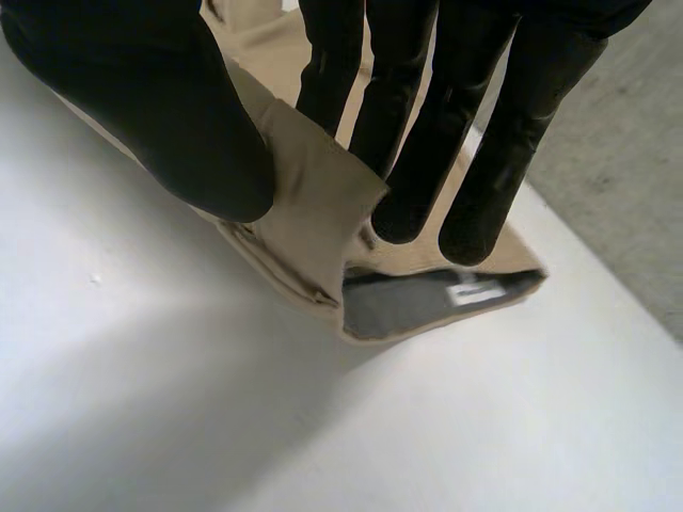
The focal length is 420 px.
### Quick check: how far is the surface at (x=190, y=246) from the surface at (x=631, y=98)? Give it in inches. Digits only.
23.4

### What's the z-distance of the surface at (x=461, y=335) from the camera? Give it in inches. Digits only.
12.0

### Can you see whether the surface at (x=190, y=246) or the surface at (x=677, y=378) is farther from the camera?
surface at (x=677, y=378)

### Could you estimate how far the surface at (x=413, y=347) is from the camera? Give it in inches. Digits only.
10.7

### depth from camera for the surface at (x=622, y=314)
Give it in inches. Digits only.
20.3

